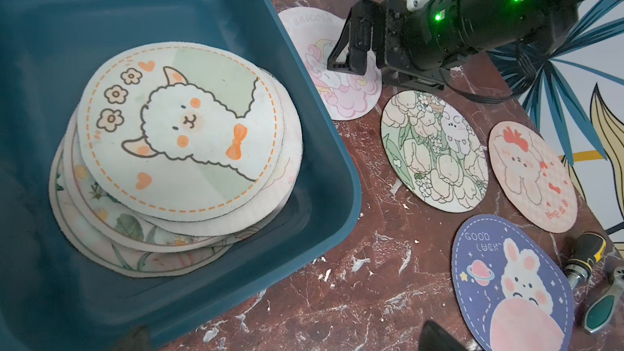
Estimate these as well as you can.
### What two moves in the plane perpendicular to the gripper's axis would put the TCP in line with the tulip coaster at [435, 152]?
21.2 cm to the right; 5.4 cm down.

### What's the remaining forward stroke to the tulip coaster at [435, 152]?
29.5 cm.

